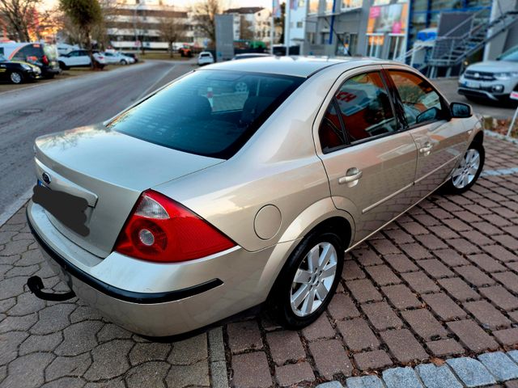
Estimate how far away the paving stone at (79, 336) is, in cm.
231.4
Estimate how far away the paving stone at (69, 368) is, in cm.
210.9
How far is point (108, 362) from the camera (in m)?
2.154
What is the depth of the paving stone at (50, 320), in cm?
248.0
